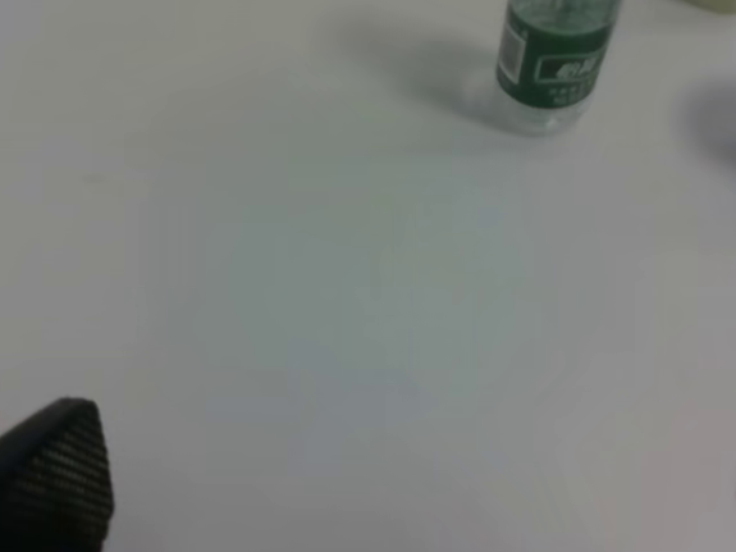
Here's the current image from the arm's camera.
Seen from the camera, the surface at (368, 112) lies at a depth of 42.9 cm.
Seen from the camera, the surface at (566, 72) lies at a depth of 36.8 cm.
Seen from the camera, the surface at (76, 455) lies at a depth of 11.4 cm.
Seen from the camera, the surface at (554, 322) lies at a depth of 34.7 cm.
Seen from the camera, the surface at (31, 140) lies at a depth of 41.1 cm.
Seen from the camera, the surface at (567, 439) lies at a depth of 31.4 cm.
